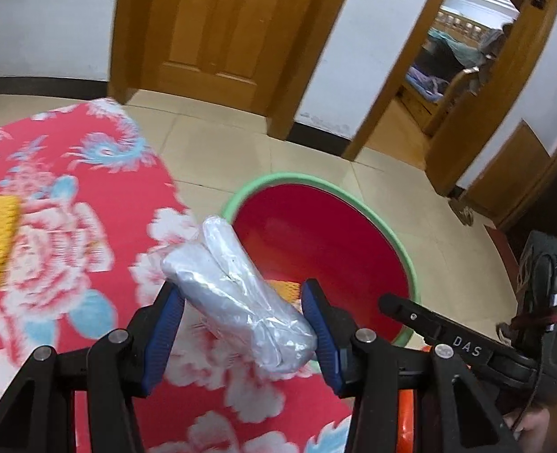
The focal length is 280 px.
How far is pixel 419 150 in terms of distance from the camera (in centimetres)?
223.3

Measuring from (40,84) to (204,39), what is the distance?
3.238 ft

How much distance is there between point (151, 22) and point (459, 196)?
2345 millimetres

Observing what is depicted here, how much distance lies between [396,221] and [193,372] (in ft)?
4.553

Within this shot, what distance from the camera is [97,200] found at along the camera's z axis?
0.203 meters

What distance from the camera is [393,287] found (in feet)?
1.091

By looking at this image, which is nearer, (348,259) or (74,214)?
(74,214)

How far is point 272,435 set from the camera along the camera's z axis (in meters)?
0.144

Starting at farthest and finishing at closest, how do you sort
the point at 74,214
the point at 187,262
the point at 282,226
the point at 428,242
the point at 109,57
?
the point at 428,242 → the point at 109,57 → the point at 282,226 → the point at 74,214 → the point at 187,262

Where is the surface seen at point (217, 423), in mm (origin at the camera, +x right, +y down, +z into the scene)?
(-34, 126, 138)

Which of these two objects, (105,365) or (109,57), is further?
(109,57)

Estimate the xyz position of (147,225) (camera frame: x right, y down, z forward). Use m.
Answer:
(-0.107, 0.000, 0.209)

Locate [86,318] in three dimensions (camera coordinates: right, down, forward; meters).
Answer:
(-0.126, 0.065, 0.144)

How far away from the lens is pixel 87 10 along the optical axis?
0.729m

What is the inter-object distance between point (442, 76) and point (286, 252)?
4254mm

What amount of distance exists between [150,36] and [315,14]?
85.3 cm

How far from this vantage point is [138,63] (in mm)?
1130

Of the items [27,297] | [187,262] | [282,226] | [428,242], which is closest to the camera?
[187,262]

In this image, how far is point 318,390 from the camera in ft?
0.578

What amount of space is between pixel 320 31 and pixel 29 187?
121.6 cm

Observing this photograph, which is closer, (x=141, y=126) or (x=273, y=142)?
(x=141, y=126)

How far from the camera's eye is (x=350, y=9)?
88.9 cm

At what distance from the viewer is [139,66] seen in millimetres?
1159
